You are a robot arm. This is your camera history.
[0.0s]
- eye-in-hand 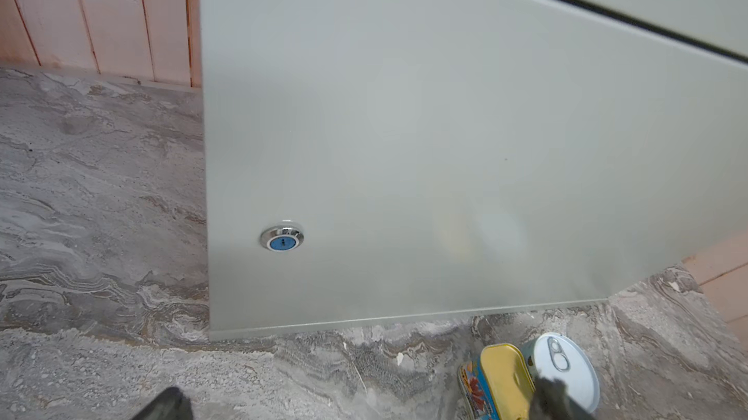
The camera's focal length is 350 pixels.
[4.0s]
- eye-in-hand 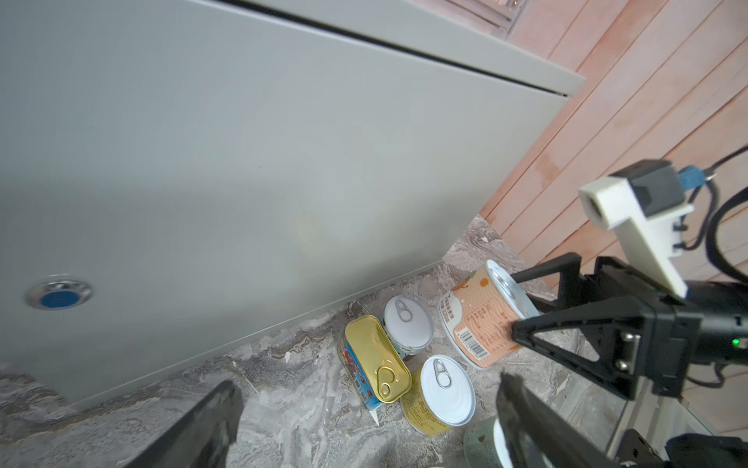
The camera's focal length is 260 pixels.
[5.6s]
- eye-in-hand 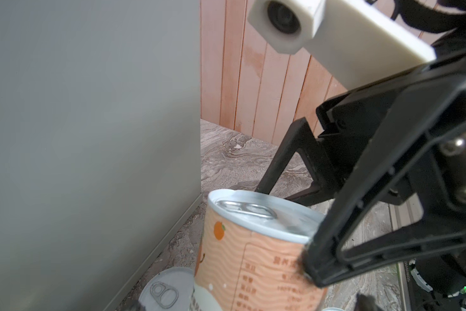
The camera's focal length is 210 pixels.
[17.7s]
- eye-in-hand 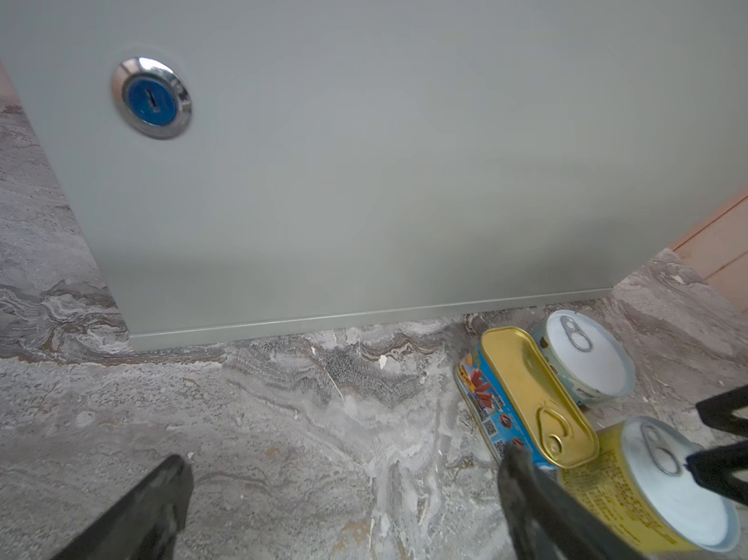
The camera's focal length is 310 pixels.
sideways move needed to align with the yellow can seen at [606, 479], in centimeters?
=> Right: 18.2 cm
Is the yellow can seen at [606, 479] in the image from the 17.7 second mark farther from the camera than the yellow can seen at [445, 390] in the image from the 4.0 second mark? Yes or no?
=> No
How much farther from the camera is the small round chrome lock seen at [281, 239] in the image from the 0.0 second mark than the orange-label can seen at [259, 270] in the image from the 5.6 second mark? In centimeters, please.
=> 12.6 cm
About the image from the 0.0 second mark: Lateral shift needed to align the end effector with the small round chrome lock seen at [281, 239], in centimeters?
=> Left: 4.3 cm
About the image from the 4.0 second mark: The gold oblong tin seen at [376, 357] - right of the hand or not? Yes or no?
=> Yes
